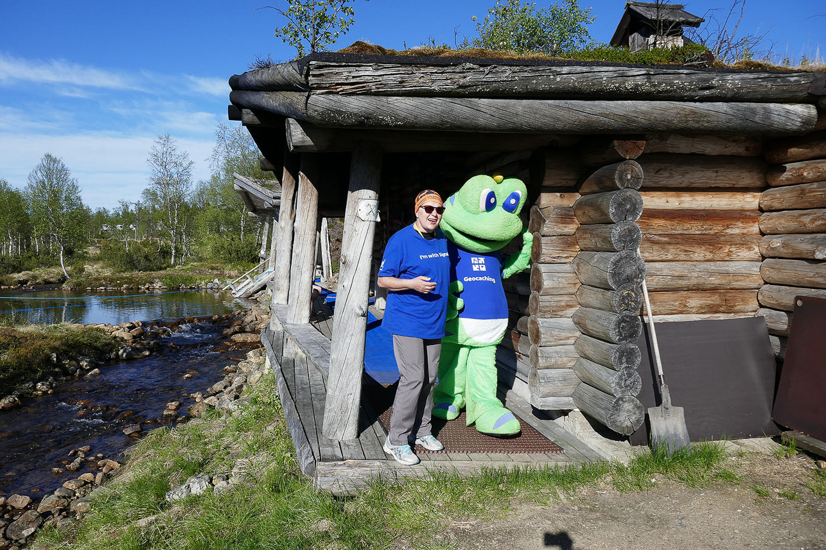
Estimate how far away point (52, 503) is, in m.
5.887
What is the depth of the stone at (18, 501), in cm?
602.7
